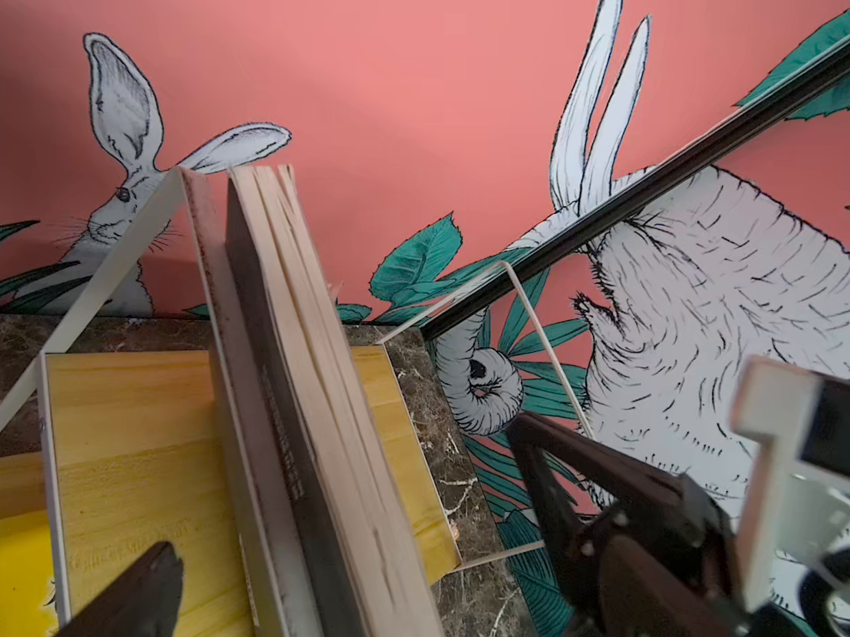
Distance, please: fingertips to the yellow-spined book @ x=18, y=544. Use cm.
Around 35.7 centimeters
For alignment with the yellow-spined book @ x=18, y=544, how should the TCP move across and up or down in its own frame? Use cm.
Left: 25.6 centimeters, down: 19.7 centimeters
